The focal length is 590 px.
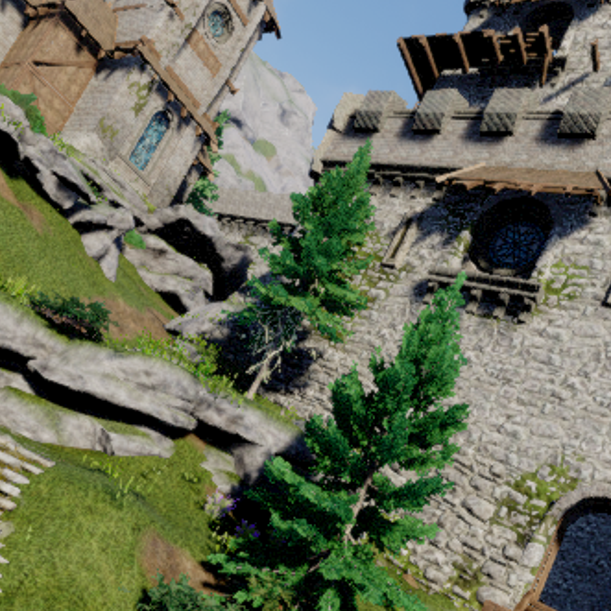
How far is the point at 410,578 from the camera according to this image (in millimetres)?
16148

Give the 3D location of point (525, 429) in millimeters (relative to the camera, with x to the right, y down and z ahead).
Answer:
(6889, 3935, 17895)

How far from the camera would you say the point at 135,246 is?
30.8 metres

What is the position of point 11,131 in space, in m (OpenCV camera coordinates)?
(-10.01, -5.63, 22.05)

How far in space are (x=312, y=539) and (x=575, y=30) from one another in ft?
106

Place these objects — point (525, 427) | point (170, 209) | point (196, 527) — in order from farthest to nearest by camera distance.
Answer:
point (170, 209) → point (525, 427) → point (196, 527)

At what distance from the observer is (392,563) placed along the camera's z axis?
1667 centimetres

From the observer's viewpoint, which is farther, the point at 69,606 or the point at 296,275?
the point at 296,275

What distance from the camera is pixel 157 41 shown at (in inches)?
1438

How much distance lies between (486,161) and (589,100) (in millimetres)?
3831

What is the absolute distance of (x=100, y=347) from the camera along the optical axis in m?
14.4

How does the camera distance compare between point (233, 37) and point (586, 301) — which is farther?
point (233, 37)

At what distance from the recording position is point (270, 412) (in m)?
15.8

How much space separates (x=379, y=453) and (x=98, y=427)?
6743mm

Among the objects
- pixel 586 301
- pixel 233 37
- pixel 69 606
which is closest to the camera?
pixel 69 606

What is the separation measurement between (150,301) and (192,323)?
162 inches

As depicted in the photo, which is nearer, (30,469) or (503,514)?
(30,469)

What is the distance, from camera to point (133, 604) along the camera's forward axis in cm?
858

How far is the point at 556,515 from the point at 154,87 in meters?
31.1

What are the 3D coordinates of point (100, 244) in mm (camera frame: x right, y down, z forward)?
(-8437, -2241, 25619)

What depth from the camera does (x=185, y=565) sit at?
10.3 meters

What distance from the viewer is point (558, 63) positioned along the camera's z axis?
105ft

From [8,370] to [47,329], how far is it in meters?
1.32
